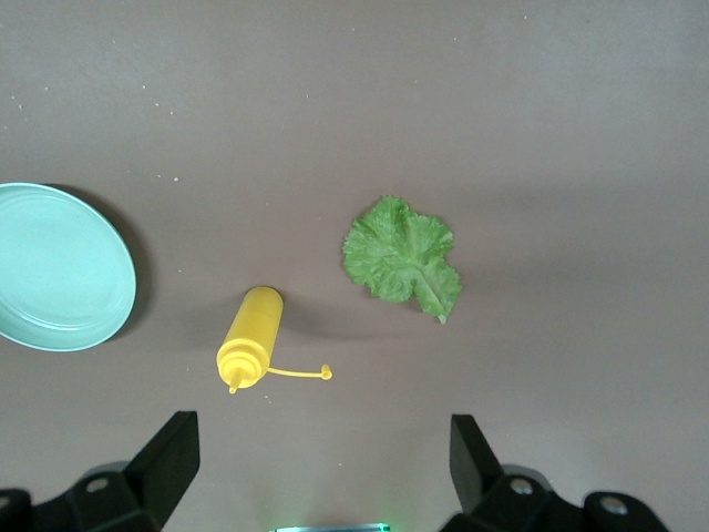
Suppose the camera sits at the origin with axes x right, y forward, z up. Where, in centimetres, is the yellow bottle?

(-9.8, 37.4, -7.5)

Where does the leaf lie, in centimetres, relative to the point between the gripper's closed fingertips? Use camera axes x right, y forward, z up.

(5.4, 32.6, 8.2)

